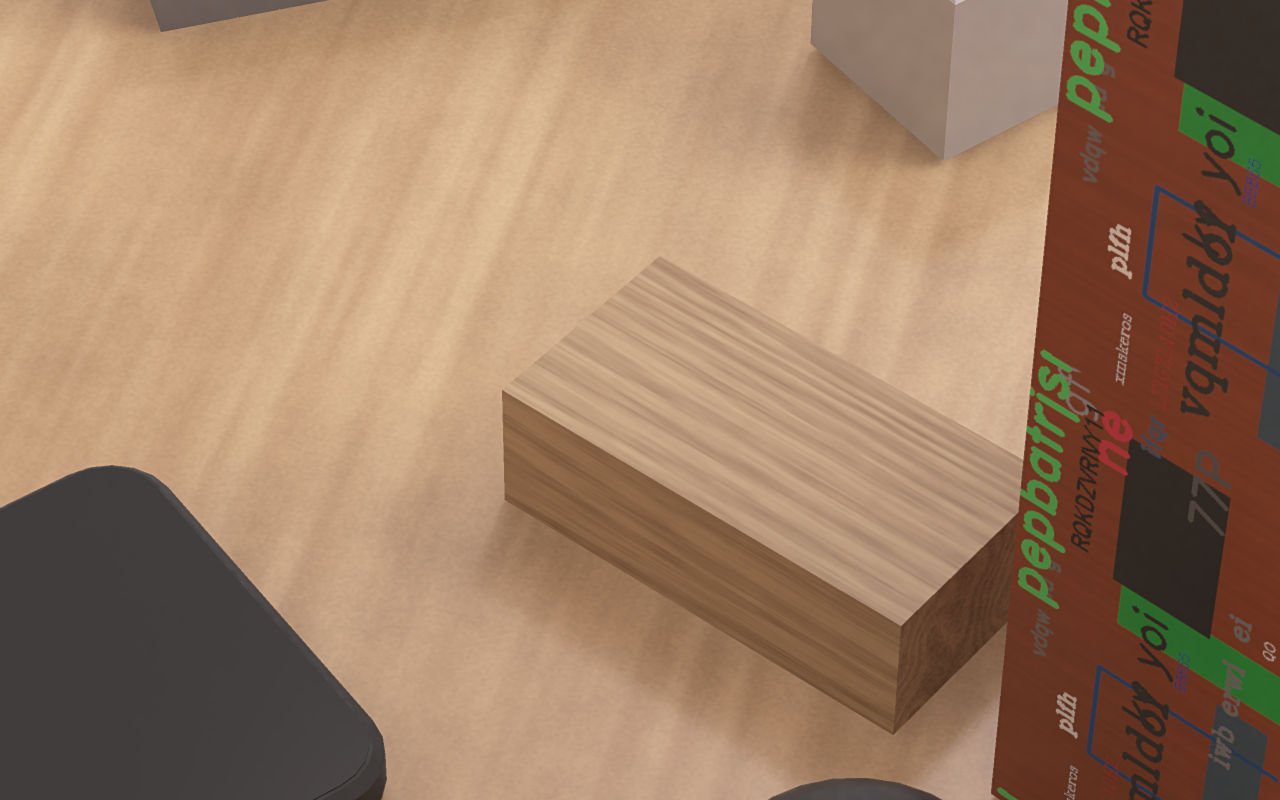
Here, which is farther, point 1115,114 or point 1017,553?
point 1017,553

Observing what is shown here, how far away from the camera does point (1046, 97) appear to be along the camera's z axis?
0.657 metres

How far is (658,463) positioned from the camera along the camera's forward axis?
0.579m

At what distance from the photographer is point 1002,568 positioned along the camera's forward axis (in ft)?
1.897

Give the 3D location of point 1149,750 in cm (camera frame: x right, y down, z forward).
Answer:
(6.3, 4.3, 53.7)

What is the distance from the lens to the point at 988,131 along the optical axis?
654mm

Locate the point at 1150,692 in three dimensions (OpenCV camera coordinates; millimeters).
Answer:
(62, 35, 530)

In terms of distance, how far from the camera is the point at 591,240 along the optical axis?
64.1cm

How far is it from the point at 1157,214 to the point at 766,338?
12.3cm

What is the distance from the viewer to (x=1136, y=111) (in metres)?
0.473

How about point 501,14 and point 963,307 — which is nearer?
point 963,307

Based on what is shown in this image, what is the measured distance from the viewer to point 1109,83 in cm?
47.4

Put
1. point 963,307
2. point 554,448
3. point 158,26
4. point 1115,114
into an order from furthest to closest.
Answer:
point 158,26, point 963,307, point 554,448, point 1115,114

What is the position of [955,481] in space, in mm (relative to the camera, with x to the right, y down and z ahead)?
(42, 11, 577)

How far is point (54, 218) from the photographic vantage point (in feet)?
2.111

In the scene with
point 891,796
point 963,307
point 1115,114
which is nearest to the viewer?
point 1115,114

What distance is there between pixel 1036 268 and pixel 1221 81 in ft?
0.578

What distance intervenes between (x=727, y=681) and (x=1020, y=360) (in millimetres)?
74

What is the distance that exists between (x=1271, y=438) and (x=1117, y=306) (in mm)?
23

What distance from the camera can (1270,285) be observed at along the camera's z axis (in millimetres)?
474

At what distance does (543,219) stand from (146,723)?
11.6 cm

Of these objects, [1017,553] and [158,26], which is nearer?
[1017,553]

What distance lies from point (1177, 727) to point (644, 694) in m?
0.081
